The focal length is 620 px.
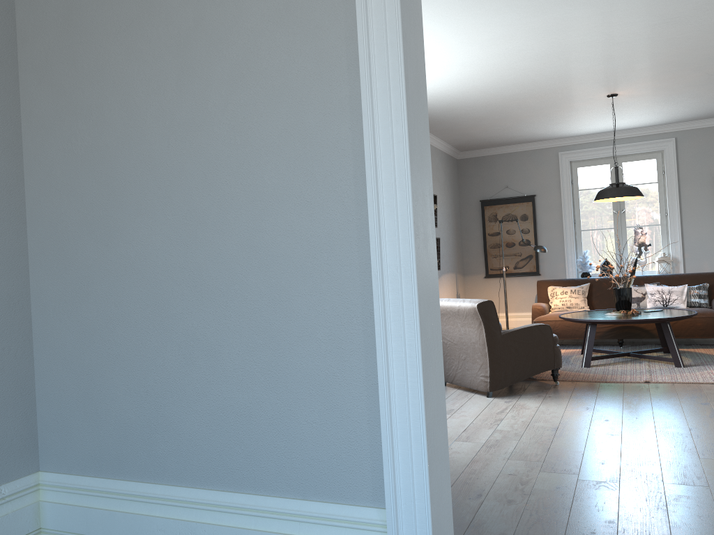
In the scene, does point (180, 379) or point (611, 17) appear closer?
point (180, 379)

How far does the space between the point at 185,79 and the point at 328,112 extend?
1.93 feet

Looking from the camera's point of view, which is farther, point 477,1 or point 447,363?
point 447,363

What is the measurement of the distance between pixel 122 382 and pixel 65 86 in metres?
1.18

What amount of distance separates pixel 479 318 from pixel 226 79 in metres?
3.38

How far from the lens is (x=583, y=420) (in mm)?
4146

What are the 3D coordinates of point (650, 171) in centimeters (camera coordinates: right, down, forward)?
(388, -121, 815)

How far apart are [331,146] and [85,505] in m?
1.67

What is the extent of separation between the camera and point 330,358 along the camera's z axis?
1.98m

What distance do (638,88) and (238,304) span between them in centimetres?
550

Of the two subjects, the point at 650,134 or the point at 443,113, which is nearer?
the point at 443,113

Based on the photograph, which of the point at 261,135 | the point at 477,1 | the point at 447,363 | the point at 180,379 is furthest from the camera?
the point at 447,363

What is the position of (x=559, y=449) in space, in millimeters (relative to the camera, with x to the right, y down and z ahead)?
(1160, 1067, 3540)

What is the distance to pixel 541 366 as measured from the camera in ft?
17.0

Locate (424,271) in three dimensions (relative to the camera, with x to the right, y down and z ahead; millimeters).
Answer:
(209, 24, 1917)

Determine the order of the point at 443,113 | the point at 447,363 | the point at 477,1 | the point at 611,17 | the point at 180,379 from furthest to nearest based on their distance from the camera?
the point at 443,113
the point at 447,363
the point at 611,17
the point at 477,1
the point at 180,379

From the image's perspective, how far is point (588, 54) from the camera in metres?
5.04

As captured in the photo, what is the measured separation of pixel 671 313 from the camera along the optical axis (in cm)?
607

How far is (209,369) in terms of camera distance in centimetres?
217

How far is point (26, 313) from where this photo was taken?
250 centimetres

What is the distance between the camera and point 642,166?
819 cm

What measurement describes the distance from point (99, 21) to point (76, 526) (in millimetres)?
1940

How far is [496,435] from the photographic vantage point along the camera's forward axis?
154 inches
